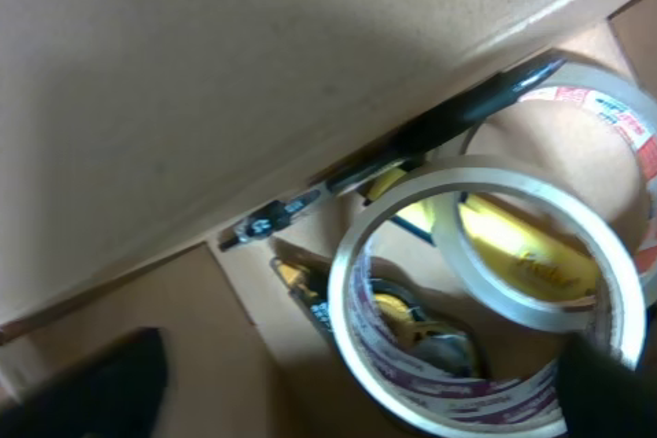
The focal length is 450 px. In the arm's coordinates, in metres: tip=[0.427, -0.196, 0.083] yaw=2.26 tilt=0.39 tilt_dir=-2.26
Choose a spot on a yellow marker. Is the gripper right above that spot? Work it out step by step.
Yellow marker: at (538, 264)
Spot straight below the gripper: (367, 280)
Gap right in the picture ≈ 0.062 m
Gap up in the picture ≈ 0.005 m
Picture right, in the arm's axes = (cos(yaw), sin(yaw)) = (cos(2.26), sin(2.26)) = (-0.636, 0.772)
Picture up, in the arm's axes = (-sin(yaw), cos(yaw)) = (-0.772, -0.636)
Move = gap right · picture right + gap up · picture up = 0.062 · (-0.636, 0.772) + 0.005 · (-0.772, -0.636) = (-0.043, 0.045) m
Target = tip + move = (0.427, -0.196) + (-0.043, 0.045) = (0.384, -0.151) m
Length of the move = √((-0.043)² + 0.045²) = 0.062 m
Lined up (within 0.02 m)? 0.062 ≥ 0.02, so no
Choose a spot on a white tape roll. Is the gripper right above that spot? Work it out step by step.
White tape roll: at (583, 85)
Spot straight below the gripper: (367, 280)
Gap right in the picture ≈ 0.074 m
Gap up in the picture ≈ 0.068 m
Picture right, in the arm's axes = (cos(yaw), sin(yaw)) = (cos(2.26), sin(2.26)) = (-0.636, 0.772)
Picture up, in the arm's axes = (-sin(yaw), cos(yaw)) = (-0.772, -0.636)
Move = gap right · picture right + gap up · picture up = 0.074 · (-0.636, 0.772) + 0.068 · (-0.772, -0.636) = (-0.100, 0.014) m
Target = tip + move = (0.427, -0.196) + (-0.100, 0.014) = (0.327, -0.182) m
Length of the move = √((-0.100)² + 0.014²) = 0.101 m
Lined up (within 0.02 m)? 0.101 ≥ 0.02, so no
